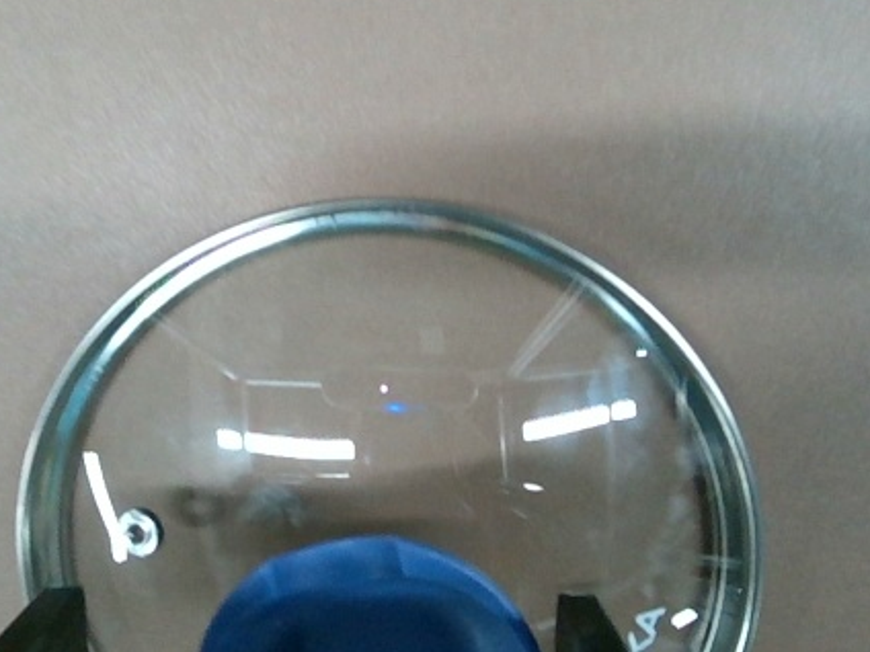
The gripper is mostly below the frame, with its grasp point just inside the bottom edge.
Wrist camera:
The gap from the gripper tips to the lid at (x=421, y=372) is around 6 centimeters.
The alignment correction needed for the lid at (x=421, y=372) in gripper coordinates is 2 centimeters to the right and 5 centimeters up.
